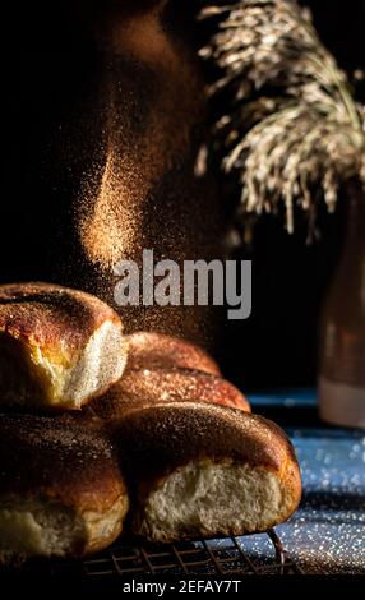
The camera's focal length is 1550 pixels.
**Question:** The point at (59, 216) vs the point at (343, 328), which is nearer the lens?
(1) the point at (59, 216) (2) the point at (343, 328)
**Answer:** 1

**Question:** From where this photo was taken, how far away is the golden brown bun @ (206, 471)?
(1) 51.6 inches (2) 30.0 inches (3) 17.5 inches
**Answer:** 2

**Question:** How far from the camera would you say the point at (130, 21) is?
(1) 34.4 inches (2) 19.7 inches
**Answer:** 1

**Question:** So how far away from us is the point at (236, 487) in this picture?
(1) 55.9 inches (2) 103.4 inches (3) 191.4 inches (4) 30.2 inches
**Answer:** 4

